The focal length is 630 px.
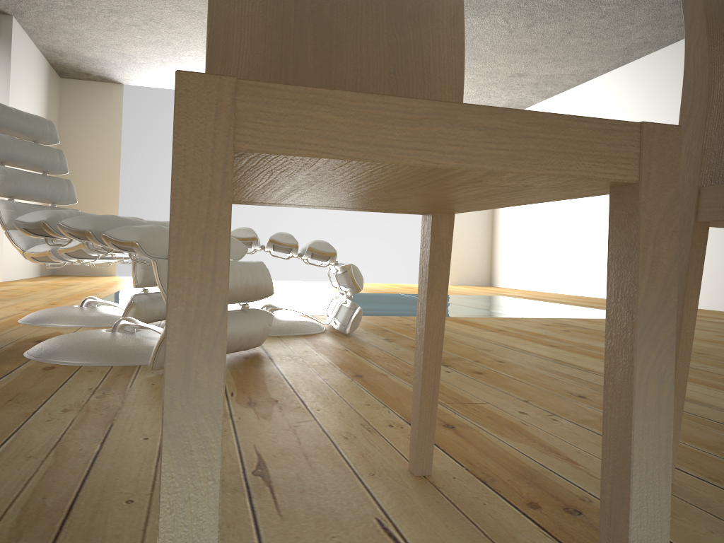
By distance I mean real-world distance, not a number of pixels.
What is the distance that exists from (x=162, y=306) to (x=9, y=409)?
1.48 m

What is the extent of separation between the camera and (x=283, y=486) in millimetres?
866

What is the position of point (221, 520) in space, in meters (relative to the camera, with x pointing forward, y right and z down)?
(0.75, -0.17, 0.32)

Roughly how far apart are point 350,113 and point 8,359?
1708mm

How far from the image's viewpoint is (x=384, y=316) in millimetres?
3594

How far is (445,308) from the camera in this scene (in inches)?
35.8

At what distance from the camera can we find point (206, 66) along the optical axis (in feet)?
2.60

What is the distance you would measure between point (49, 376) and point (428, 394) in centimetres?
109

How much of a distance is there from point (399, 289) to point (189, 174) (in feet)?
22.1

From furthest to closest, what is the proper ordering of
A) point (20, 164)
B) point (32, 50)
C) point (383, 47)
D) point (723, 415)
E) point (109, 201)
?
point (109, 201), point (32, 50), point (20, 164), point (723, 415), point (383, 47)

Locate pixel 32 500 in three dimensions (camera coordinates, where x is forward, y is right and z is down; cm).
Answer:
(79, -42, 31)

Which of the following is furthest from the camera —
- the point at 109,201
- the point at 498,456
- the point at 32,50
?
the point at 109,201

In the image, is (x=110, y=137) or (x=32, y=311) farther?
(x=110, y=137)

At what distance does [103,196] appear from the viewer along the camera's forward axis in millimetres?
7918

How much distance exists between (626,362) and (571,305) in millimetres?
4956

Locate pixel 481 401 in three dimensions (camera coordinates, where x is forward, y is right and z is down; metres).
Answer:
(1.45, 0.28, 0.34)

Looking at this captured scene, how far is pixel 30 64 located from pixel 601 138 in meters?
7.16

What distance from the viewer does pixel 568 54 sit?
20.5ft

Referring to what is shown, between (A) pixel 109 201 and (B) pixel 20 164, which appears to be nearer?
(B) pixel 20 164

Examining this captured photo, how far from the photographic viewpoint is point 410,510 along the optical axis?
2.62 ft

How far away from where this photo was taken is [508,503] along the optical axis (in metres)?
0.83

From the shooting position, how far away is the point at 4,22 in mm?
5739

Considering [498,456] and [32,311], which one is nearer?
[498,456]
